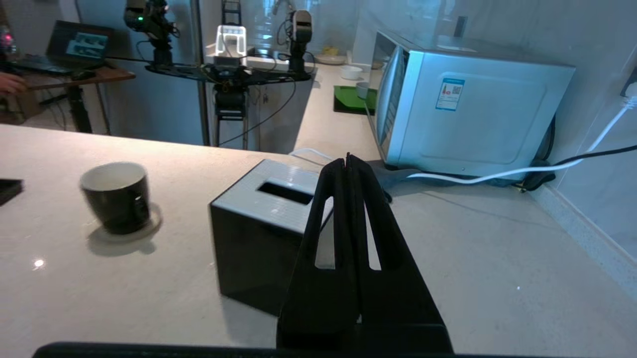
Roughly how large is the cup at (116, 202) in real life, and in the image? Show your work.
Real size ~ 12.1 cm
Edge pixels: (110, 162), (121, 235)
Size in the image = sqrt((121 - 110)**2 + (235 - 162)**2) = 74 px
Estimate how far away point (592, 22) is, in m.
0.68
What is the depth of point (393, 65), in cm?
73.9
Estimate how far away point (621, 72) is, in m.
0.60
